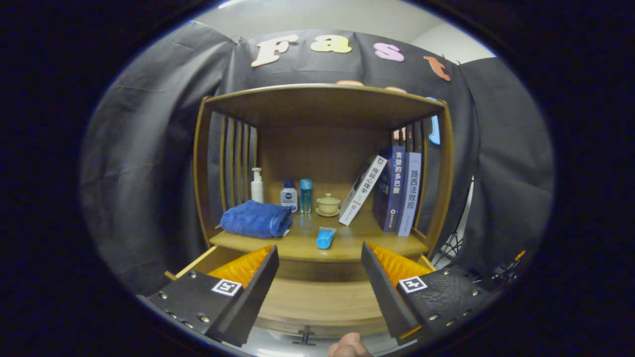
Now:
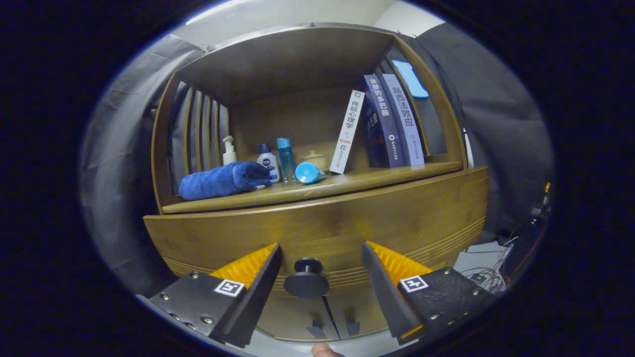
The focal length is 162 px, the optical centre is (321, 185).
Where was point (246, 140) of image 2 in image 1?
[271, 164]
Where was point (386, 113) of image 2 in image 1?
[396, 191]
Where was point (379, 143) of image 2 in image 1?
[383, 208]
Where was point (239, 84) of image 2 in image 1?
[272, 117]
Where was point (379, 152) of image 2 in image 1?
[381, 213]
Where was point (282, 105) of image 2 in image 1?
[310, 138]
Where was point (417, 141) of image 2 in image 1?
[410, 220]
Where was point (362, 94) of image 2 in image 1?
[384, 161]
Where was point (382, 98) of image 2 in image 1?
[399, 176]
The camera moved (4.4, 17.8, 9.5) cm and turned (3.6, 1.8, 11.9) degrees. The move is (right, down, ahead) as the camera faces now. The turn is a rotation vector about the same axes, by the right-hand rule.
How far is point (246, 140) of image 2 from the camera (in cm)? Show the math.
Same point in image 1: (271, 164)
Lens distortion: too large to triangulate
Depth ~ 51.3 cm
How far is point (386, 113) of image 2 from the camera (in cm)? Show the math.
Same point in image 1: (396, 191)
Lens distortion: too large to triangulate
Depth ~ 29.9 cm
